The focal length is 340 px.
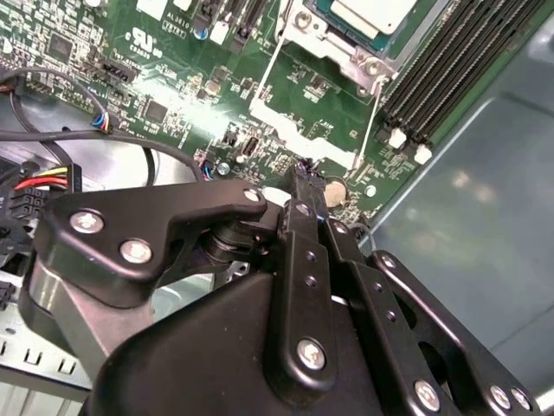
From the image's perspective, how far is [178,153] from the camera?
209 mm

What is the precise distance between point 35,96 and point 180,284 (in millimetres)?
156

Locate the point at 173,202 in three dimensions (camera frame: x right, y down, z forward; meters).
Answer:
(-0.027, -0.001, 0.091)

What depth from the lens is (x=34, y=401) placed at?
1.091 feet

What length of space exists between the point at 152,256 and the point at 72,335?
2.1cm

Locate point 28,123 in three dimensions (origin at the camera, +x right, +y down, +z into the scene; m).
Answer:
(-0.147, -0.049, 0.201)

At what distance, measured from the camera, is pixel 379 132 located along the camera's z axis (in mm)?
196

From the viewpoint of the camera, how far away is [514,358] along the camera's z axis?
122 mm

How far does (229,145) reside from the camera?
0.22 meters

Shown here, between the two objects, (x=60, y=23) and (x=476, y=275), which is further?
(x=60, y=23)

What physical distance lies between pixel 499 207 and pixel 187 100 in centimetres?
17.6

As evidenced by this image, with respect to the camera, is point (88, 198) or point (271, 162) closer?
point (88, 198)

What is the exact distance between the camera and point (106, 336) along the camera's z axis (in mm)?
62

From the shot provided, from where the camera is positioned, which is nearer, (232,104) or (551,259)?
(551,259)

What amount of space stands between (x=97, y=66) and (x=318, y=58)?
12.5cm

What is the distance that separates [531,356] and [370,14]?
0.17 meters

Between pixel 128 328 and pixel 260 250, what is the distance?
2.21 inches

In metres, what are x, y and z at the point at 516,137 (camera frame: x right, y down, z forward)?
(0.121, -0.035, 0.171)

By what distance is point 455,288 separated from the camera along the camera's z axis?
164 millimetres

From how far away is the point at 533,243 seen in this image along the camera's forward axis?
0.14 m

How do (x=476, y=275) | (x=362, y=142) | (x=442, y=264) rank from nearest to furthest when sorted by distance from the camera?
(x=476, y=275) < (x=442, y=264) < (x=362, y=142)

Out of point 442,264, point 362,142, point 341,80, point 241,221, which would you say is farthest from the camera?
point 362,142

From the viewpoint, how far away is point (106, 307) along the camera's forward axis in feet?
0.22
